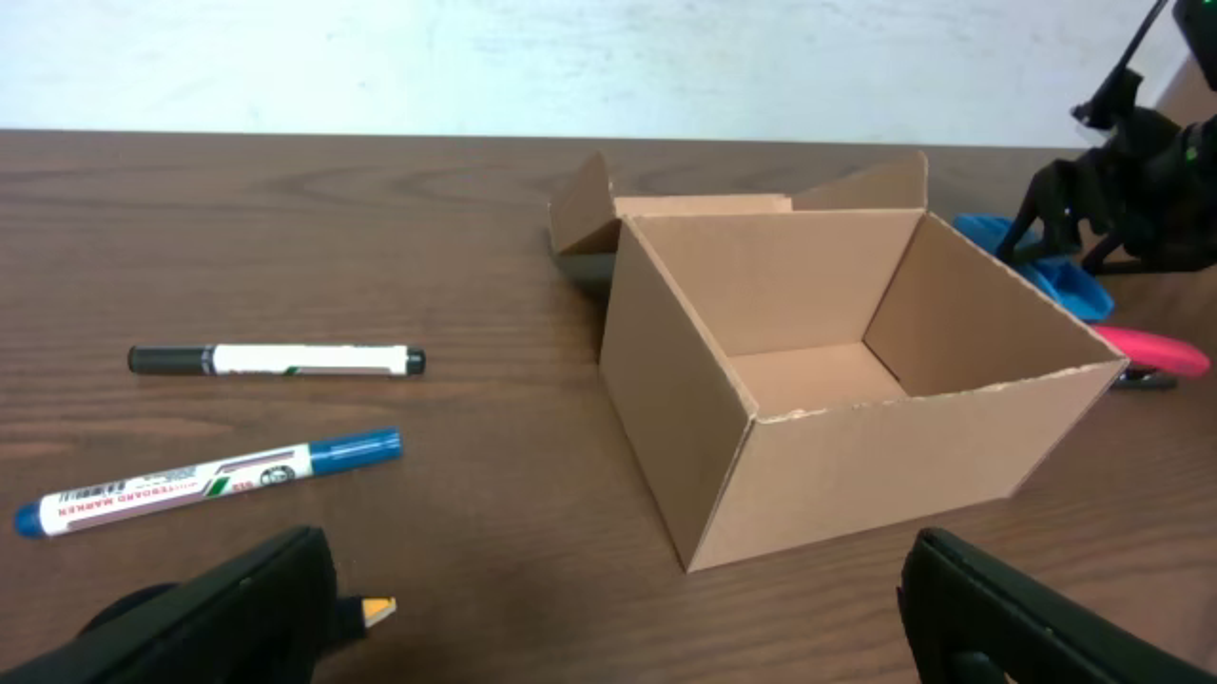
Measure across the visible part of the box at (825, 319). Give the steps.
Real size ≈ 21.9 cm
Endpoints: (602, 374), (1016, 274)
Size in the image = √((1016 − 602)² + (374 − 274)²) = 426 px
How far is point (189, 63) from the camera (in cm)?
49.1
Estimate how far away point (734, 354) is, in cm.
38.2
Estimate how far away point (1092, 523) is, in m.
0.32
